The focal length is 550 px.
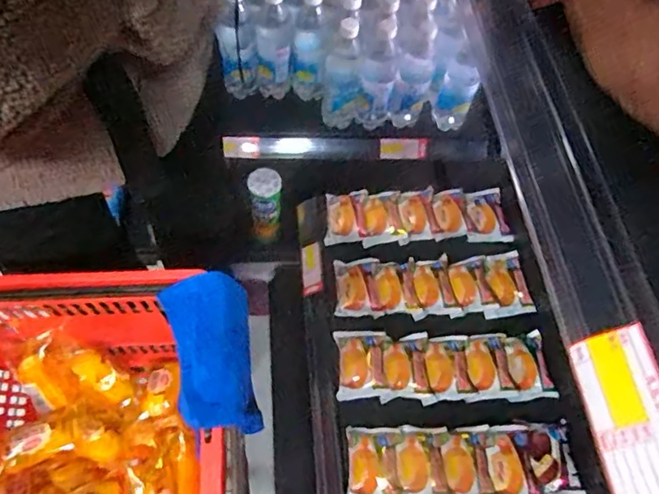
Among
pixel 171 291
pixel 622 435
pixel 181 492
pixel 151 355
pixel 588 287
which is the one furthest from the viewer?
pixel 151 355

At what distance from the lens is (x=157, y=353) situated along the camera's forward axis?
72.5 centimetres

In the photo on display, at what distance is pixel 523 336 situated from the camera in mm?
851

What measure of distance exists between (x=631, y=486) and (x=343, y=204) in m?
0.715

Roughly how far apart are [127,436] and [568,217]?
22.41 inches

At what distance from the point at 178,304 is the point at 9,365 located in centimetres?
26.3

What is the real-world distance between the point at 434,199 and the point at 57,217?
794mm

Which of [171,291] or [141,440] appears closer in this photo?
[171,291]

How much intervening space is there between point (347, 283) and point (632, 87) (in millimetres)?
582

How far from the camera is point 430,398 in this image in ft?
2.598

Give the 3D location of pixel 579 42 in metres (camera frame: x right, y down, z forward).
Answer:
(0.157, -0.129, 0.343)

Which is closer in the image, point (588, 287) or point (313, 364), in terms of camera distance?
point (588, 287)

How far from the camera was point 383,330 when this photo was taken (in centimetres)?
83.9

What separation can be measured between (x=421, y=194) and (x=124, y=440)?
0.600 meters

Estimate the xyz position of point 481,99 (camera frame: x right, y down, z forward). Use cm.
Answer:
(29.0, -28.1, 103.8)

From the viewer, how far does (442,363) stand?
808 millimetres

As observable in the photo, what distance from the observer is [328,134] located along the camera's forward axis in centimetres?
104.1

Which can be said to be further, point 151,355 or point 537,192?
point 151,355

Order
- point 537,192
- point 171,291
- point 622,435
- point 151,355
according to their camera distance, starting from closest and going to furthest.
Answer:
point 622,435 → point 537,192 → point 171,291 → point 151,355

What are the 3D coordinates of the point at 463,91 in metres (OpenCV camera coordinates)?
(0.235, -0.274, 0.959)

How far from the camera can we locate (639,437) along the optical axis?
252 millimetres

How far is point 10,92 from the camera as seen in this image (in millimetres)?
243

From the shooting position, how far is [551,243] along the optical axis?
31.2 cm
